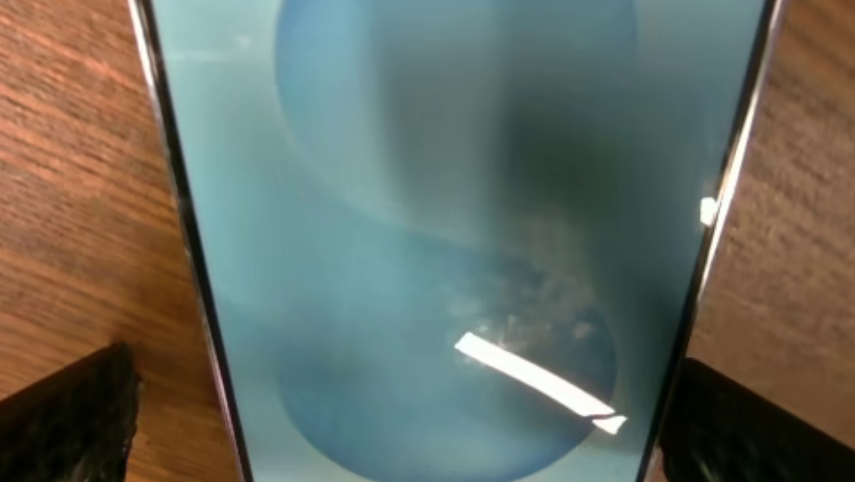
what is distance of the phone @ (454, 36) to the camera
Give it in centimetres. Leave out the unit. Answer: 6.8
In the wrist image, what vertical offset does the phone @ (454, 36) have from the end effector's pointing axis? Give it in centimetres. Leave out the unit. Use signs: + is down. Answer: -5.8
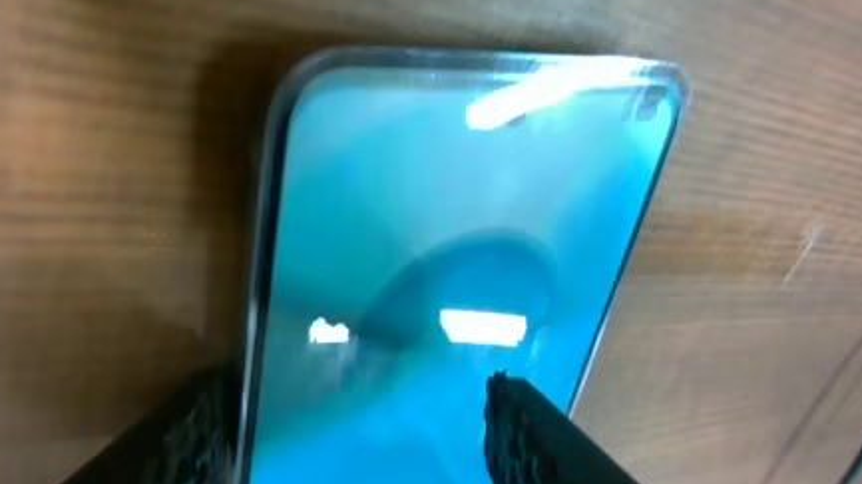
what is distance of the phone @ (460, 168) to the camera
Give it in centimetres. Leave out the unit. Answer: 8.8
In the wrist image, what vertical offset does the phone @ (460, 168) have from the end effector's pointing axis? Give it in centimetres. Leave out the unit. Use signs: + is down. Answer: -3.5
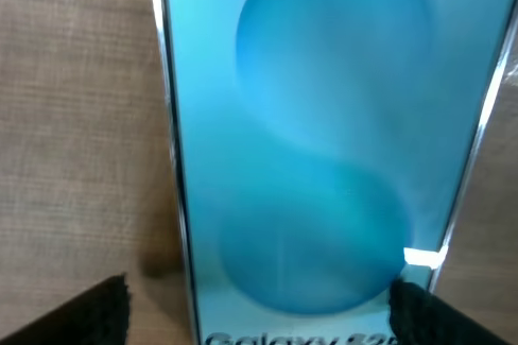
what is distance of the phone @ (333, 79) to the camera
Give it in centimetres. Leave out the unit. Answer: 7.1
In the wrist image, what vertical offset does the phone @ (333, 79) have from the end effector's pointing axis? Give it in centimetres. Leave out the unit. Count down as positive. Answer: -5.9
